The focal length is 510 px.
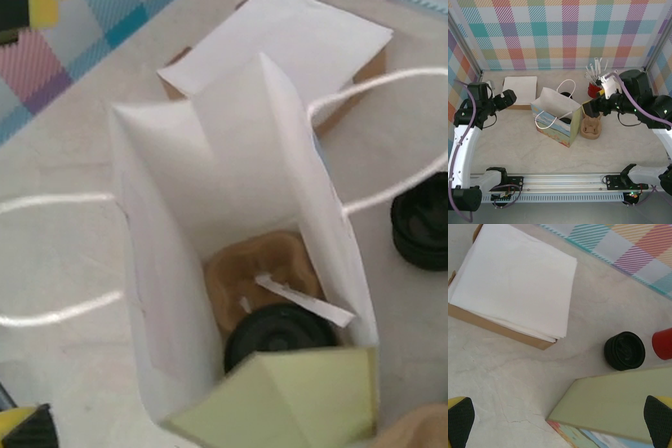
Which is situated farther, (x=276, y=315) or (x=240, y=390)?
(x=276, y=315)

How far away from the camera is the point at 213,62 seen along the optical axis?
0.65 m

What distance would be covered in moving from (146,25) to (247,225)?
1.559 ft

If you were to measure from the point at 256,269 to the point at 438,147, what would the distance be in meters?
0.25

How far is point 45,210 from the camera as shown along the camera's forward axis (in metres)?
0.67

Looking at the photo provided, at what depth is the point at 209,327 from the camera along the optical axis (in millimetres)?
442

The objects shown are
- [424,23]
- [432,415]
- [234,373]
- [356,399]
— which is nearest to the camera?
[234,373]

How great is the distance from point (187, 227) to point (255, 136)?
0.13m

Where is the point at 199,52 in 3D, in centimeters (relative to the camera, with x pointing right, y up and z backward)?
(-3.1, 22.1, -66.2)

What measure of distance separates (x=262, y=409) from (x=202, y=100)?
195 millimetres

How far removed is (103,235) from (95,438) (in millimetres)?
236

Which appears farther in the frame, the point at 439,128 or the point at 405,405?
the point at 439,128

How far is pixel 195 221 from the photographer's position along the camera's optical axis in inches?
18.35

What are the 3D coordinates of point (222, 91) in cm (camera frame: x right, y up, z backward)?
(-0.1, 8.7, -33.4)

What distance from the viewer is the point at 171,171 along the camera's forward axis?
0.40 m

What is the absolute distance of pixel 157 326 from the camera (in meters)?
0.29

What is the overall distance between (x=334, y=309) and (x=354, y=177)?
277 millimetres

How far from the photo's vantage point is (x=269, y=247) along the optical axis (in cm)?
51.9

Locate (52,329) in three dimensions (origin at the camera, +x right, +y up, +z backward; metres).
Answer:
(-0.193, -0.120, -0.578)

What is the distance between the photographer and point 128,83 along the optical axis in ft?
2.49

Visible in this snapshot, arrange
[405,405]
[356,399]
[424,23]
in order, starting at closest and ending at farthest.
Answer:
[356,399] < [405,405] < [424,23]

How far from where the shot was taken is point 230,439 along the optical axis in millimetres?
294

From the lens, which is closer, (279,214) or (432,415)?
(432,415)
